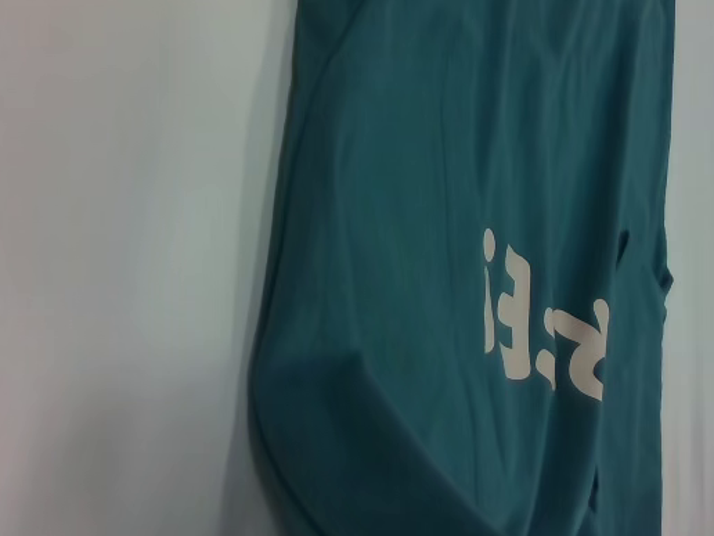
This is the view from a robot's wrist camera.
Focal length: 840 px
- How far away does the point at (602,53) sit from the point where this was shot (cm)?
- 49.6 centimeters.
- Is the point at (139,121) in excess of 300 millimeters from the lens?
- No.
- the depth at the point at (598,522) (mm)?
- 419 millimeters.
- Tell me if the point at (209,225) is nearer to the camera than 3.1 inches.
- No.
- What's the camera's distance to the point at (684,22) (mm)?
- 775 millimeters.
